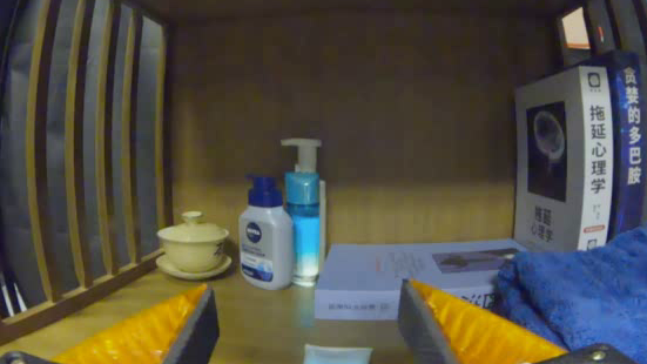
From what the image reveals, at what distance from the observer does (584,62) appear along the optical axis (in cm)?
28.8

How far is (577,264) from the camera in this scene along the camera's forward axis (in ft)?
0.778

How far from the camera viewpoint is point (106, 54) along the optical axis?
331 millimetres

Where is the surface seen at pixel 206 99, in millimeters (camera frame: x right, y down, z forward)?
(-154, -123, 477)

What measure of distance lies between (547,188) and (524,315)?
196mm

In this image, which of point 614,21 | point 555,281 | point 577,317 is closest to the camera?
point 577,317

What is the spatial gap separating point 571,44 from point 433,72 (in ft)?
0.656

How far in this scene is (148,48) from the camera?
43.4 centimetres

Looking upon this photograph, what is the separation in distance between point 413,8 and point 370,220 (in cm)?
31.0

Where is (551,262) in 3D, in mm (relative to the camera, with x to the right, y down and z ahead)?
(168, 72, 245)

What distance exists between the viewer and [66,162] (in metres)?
0.300

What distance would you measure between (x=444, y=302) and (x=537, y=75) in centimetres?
44.2

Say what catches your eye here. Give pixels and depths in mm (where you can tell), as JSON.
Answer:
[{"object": "folded blue towel", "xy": [624, 302]}, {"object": "flat book", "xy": [399, 270], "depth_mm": 359}, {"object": "lidded cup", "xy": [194, 247], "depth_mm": 385}]

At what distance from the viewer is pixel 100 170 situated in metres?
0.346

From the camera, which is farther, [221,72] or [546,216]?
[221,72]

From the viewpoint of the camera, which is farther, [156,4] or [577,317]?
[156,4]

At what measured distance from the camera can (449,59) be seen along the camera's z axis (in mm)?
449

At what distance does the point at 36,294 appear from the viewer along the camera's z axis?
497mm
